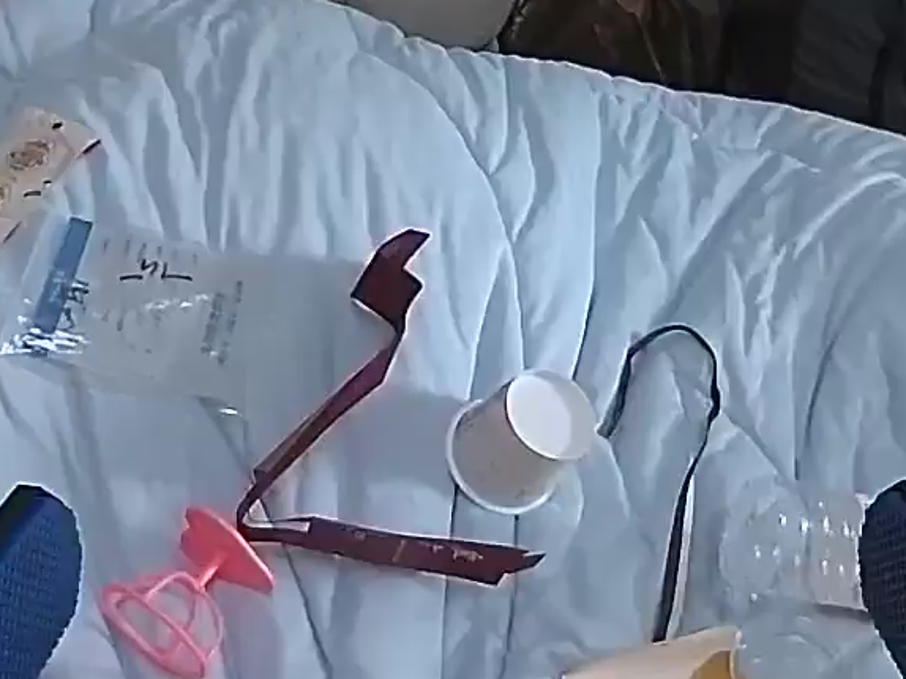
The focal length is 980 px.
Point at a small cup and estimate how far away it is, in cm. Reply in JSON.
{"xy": [510, 444], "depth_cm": 47.4}
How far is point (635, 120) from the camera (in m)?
0.783
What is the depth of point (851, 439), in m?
0.591
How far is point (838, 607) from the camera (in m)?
0.472
